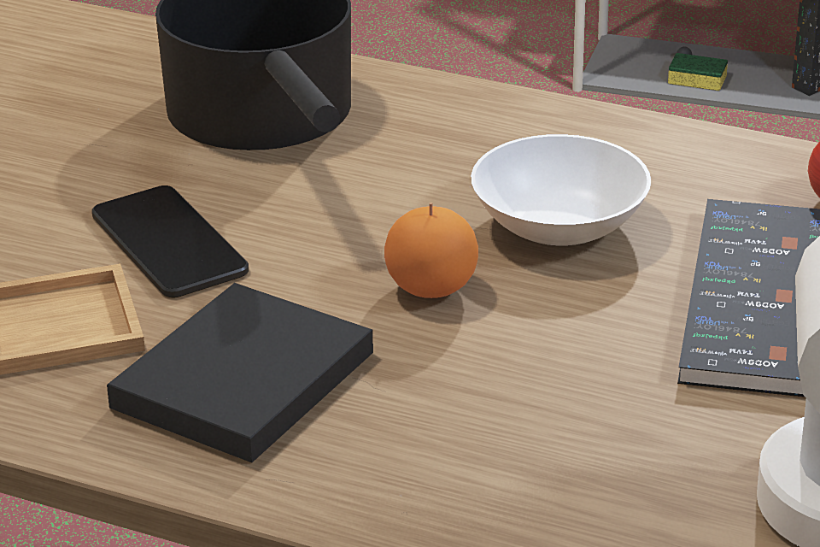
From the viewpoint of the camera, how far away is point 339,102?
1.89 m

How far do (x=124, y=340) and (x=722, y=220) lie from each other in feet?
1.59

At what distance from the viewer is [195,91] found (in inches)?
72.80

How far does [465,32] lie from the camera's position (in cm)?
369.1

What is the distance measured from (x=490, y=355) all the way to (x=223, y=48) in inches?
20.54

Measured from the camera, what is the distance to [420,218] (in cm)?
163.8

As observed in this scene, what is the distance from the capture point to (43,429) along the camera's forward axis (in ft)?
5.02

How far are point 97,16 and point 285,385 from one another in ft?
2.24

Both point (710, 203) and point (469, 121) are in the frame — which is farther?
point (469, 121)

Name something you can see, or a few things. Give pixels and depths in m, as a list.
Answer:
- box (241, 371): 1.547 m
- phone (170, 241): 1.724 m

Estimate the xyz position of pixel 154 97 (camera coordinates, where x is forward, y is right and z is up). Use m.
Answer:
(1.948, -0.230, 0.158)

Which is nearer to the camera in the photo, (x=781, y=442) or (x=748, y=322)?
(x=781, y=442)

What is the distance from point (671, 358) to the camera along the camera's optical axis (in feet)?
5.22

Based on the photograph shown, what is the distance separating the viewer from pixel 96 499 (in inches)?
58.14

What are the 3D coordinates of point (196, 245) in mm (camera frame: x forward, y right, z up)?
(1718, -169, 22)

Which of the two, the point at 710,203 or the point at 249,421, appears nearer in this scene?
the point at 249,421

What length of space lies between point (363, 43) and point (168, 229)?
195.9 cm

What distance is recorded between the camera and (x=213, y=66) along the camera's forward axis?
1.82 meters
